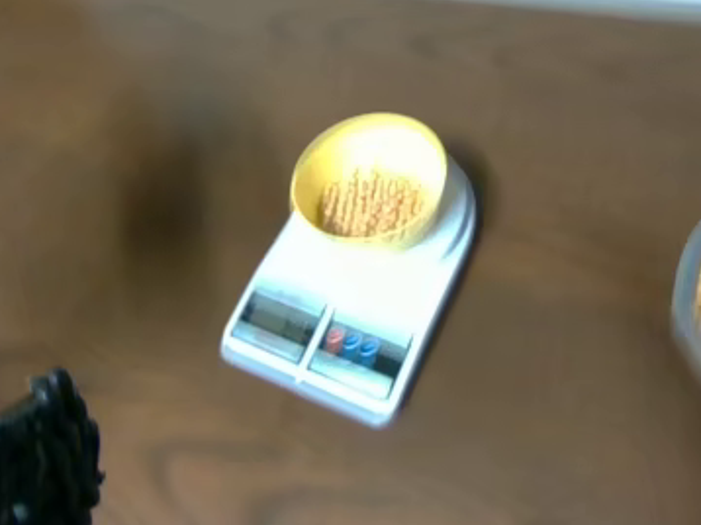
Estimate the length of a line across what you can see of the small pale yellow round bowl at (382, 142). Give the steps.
True span: about 11.6 cm
Edges: (296, 166), (441, 190)
Span in the image = sqrt((441 - 296)^2 + (190 - 166)^2) = 147 px
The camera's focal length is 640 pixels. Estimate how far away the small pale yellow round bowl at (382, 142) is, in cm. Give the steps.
Depth = focal length * true span / span in the image = 640 * 11.6 / 147 = 50.5 cm
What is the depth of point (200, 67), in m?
0.749
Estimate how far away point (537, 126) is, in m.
0.585
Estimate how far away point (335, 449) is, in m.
0.441
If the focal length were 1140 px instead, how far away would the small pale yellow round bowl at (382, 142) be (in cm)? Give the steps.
Depth = focal length * true span / span in the image = 1140 * 11.6 / 147 = 90.0 cm
